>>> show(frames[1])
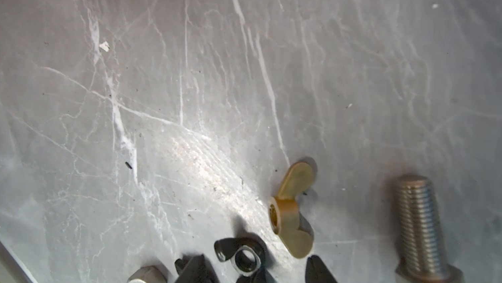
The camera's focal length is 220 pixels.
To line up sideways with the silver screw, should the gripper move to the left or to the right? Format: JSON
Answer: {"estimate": "right"}
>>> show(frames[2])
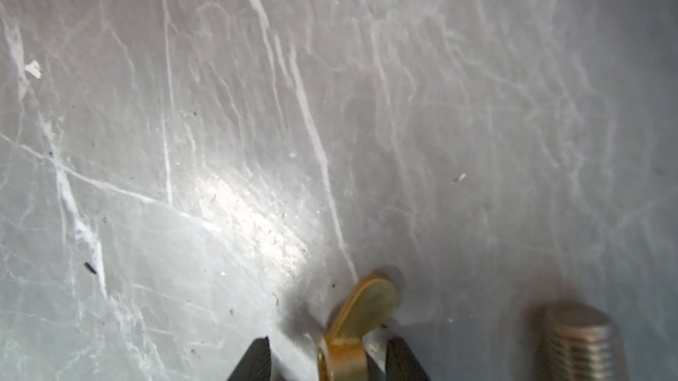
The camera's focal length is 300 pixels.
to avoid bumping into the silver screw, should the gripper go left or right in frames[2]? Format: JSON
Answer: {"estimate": "left"}
